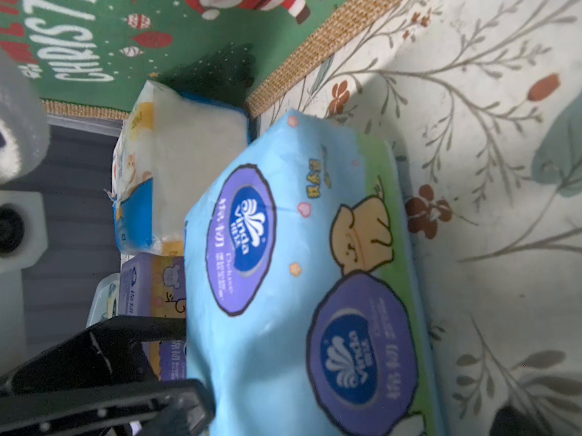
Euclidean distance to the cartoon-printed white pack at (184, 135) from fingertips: 174 millimeters
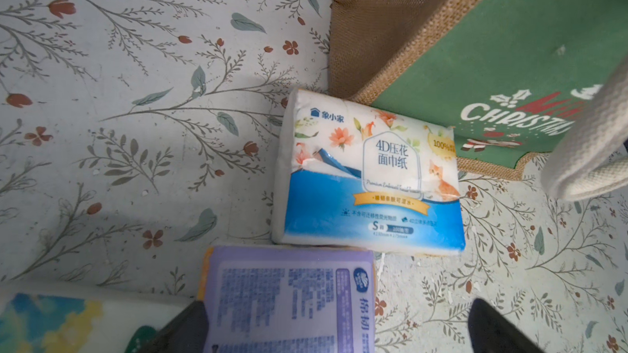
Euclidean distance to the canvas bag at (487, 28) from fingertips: 133 millimeters
